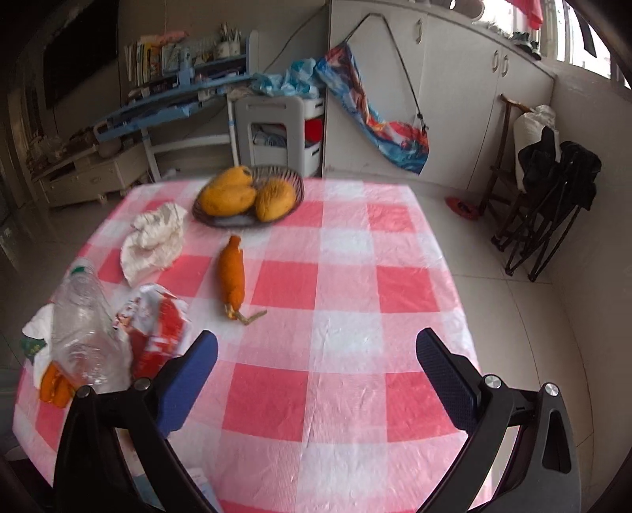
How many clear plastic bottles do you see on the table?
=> One
How far is the red bag located at 161,327 away from the spot located at 232,276? Measure in inches. Return JSON.
=> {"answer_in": 2.9}
Of the red bag located at 161,327 and the surface at 343,164, which one is farther from the camera? Return JSON.
=> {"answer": "surface at 343,164"}
i need the depth for the spot located at 232,276
Measure in inches. Return JSON.
=> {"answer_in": 7.5}
The surface at 134,270 closer than 20 inches to the lens? Return JSON.
=> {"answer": true}
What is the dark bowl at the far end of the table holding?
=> Yellow-orange fruit
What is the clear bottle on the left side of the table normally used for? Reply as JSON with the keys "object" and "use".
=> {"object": "clear plastic bottle", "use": "holding drinks or other liquids"}
